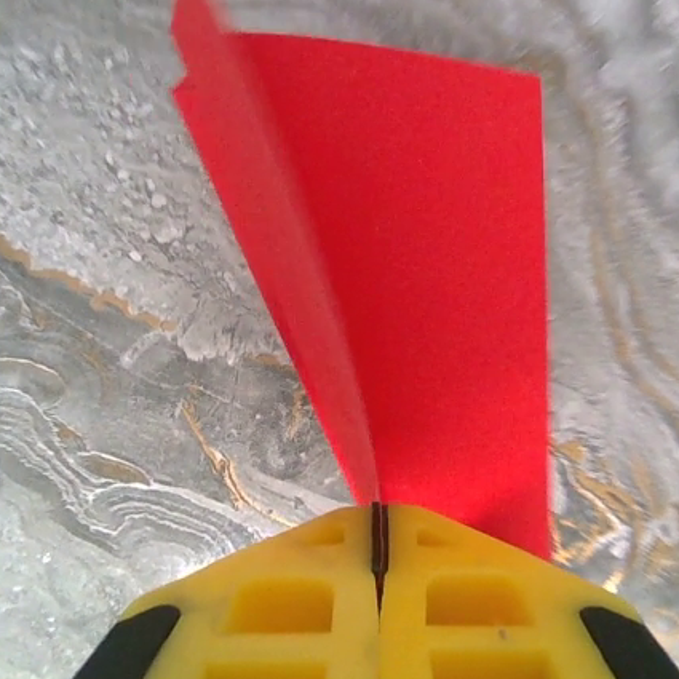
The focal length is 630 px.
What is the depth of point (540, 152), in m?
0.14
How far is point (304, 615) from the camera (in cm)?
7.3
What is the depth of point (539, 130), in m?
0.14
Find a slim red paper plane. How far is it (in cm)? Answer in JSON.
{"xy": [374, 171], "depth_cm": 13.8}
